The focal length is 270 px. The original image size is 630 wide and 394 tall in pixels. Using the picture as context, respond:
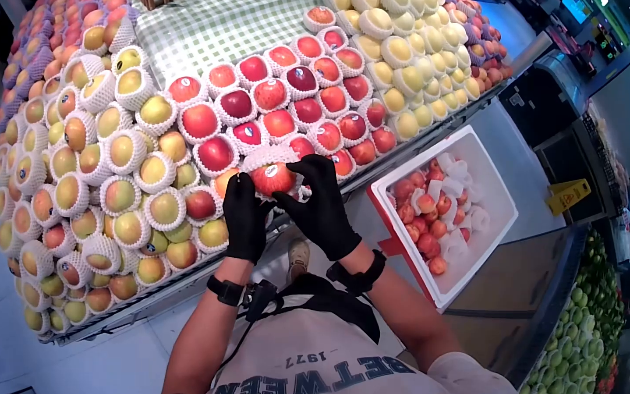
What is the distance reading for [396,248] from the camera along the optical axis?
32.15 inches

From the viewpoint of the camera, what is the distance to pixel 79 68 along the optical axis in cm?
37.5

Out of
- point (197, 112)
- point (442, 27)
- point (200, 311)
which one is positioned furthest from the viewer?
point (442, 27)

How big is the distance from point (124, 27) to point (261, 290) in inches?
25.07

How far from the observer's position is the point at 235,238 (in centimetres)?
40.1

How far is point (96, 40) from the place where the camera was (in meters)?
0.40

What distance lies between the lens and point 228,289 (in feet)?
1.22

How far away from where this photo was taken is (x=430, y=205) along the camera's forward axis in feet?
3.06

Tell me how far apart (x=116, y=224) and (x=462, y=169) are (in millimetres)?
1168

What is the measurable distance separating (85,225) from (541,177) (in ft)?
10.96

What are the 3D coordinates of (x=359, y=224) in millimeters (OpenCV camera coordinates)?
(157, 98, 938)

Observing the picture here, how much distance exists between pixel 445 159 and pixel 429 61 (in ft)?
1.50

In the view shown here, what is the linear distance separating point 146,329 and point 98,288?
1.19 metres

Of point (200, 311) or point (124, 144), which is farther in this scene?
point (124, 144)

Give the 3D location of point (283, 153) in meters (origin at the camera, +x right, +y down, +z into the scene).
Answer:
(-0.048, -0.065, 0.405)

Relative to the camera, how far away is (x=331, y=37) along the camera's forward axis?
67.0 centimetres

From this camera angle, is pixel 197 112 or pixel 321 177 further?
pixel 197 112

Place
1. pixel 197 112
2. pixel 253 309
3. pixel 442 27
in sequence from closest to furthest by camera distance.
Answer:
1. pixel 253 309
2. pixel 197 112
3. pixel 442 27

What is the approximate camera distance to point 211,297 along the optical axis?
37.0 cm

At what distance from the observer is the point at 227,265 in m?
0.39

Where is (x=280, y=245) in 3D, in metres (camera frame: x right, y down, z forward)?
(-0.188, 0.269, 1.468)

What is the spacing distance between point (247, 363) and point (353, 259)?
0.23 m

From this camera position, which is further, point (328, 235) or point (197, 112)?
point (197, 112)
